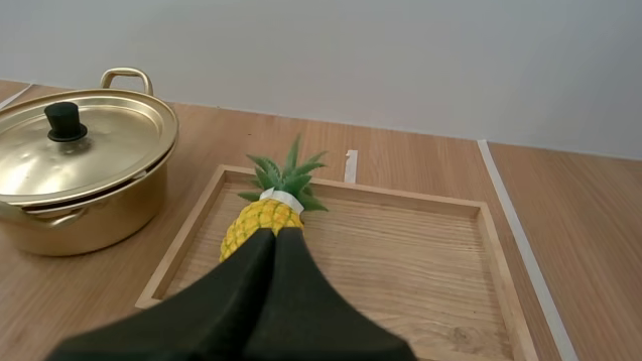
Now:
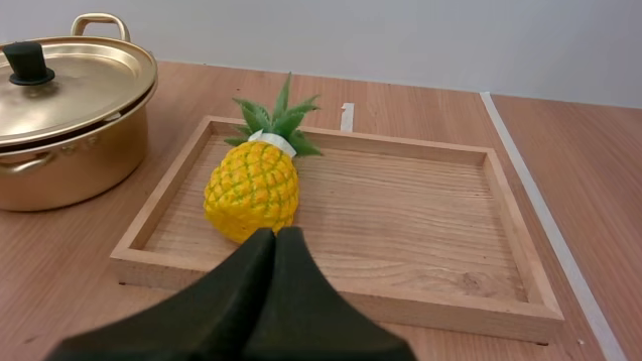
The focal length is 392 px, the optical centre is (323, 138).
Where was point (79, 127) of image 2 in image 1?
[111, 186]
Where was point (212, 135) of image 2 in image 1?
[225, 183]
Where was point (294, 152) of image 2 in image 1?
[302, 208]
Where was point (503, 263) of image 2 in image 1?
[491, 318]
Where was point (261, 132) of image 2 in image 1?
[272, 190]
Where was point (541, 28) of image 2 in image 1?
[534, 85]
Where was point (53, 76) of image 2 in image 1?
[86, 132]
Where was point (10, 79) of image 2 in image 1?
[49, 135]
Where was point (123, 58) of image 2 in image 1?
[147, 112]
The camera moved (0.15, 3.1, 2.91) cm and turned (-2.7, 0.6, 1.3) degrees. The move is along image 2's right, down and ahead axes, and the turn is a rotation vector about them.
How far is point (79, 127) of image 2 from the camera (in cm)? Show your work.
Match in image 1: (111, 186)
Lens distortion: small
Without the rotation = (111, 186) rotated by (2.7, -0.6, -1.3) degrees = (108, 172)
Parallax in y = 172 - 127 = 45 px
Pixels from centre = 172 - 138 = 34 px
Depth = (focal length * move down - pixels from centre * move ahead) / parallax = (392 * 3.1 - 34 * 2.91) / 45 = (1215.2 - 98.94) / 45 = 1116.26 / 45 = 24.8 cm
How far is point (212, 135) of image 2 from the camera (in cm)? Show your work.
Match in image 1: (225, 183)
Lens distortion: small
Without the rotation = (225, 183) rotated by (2.7, -0.6, -1.3) degrees = (222, 167)
Parallax in y = 167 - 135 = 32 px
Pixels from centre = 167 - 138 = 29 px
Depth = (focal length * move down - pixels from centre * move ahead) / parallax = (392 * 3.1 - 29 * 2.91) / 32 = (1215.2 - 84.39) / 32 = 1130.81 / 32 = 35.3 cm
